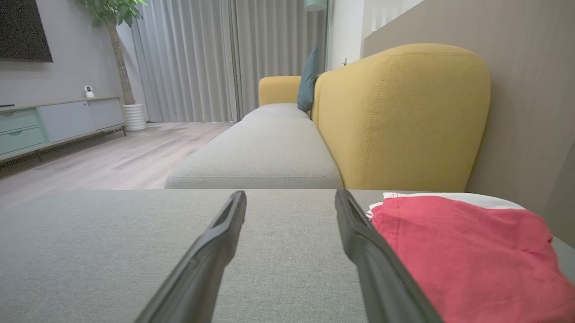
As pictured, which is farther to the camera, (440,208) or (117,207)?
(117,207)

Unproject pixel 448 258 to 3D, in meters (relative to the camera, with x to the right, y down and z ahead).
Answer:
(0.147, 0.072, 0.199)

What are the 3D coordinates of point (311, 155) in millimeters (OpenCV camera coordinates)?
(84, -85, 773)

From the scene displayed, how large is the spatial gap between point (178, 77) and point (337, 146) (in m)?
3.728

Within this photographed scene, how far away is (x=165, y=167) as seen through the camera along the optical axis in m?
1.706

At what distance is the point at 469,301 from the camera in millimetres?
175

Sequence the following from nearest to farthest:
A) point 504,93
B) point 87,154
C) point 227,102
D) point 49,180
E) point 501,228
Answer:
point 501,228 → point 504,93 → point 49,180 → point 87,154 → point 227,102

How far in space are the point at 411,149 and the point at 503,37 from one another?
1.113 ft

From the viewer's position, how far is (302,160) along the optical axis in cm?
71.9

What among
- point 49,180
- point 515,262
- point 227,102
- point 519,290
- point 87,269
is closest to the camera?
point 519,290

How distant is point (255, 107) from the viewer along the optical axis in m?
3.724

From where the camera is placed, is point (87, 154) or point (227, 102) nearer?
point (87, 154)

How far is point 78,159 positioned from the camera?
1936 millimetres

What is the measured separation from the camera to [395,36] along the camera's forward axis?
3.541 ft

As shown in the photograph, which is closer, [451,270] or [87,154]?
[451,270]

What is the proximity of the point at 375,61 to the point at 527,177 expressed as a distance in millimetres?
424

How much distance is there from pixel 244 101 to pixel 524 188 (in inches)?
146.19

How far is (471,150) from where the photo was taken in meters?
0.543

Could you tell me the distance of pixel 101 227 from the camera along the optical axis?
34.5 cm

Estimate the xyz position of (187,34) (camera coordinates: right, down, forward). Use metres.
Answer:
(-1.545, -2.226, 3.334)

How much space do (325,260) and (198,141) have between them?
2.569 m

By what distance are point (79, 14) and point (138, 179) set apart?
2543 mm

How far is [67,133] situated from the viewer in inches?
80.46
